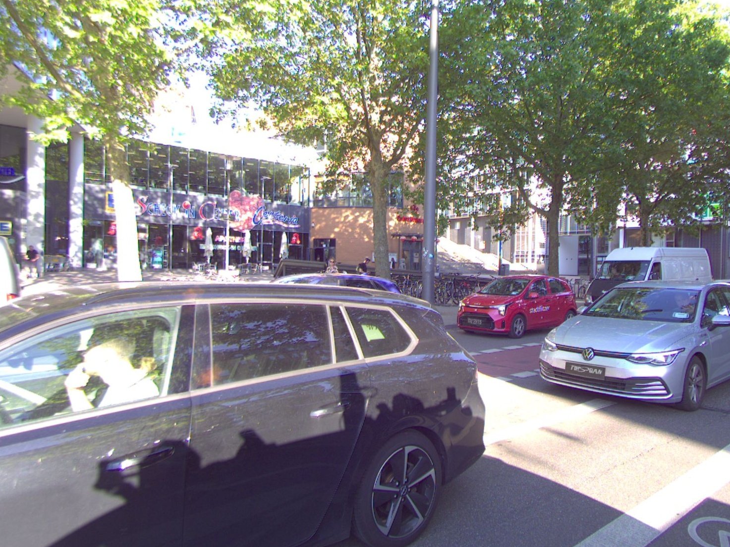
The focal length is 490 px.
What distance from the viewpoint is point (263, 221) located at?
4410 centimetres

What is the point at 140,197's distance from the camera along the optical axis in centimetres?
3822

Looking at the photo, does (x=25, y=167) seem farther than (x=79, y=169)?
No

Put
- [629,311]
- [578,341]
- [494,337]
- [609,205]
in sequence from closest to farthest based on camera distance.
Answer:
1. [578,341]
2. [629,311]
3. [494,337]
4. [609,205]

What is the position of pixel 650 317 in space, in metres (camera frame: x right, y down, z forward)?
(3.58, 0.52, 6.05)

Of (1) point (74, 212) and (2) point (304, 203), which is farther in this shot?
(2) point (304, 203)

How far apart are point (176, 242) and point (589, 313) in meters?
37.8

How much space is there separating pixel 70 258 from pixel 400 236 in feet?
82.3

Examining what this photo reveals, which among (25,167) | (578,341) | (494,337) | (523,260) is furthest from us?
(523,260)

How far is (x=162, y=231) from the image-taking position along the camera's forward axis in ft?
129

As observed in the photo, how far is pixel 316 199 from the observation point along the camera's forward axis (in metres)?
46.7

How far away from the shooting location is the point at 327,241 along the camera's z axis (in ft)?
162

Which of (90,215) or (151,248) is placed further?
(151,248)

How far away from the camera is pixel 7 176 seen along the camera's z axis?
3347 centimetres

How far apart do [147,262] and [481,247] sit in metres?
53.3

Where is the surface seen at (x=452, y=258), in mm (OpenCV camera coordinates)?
(11918, -2011, 66610)

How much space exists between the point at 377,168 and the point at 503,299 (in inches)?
351

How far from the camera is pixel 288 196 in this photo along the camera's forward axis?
4551cm

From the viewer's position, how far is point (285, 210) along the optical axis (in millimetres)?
45282

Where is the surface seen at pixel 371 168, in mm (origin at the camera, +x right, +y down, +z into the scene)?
(258, -3865, 18743)

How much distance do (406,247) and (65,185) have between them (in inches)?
1066

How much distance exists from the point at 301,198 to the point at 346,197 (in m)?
4.90

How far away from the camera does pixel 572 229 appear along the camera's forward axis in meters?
70.1
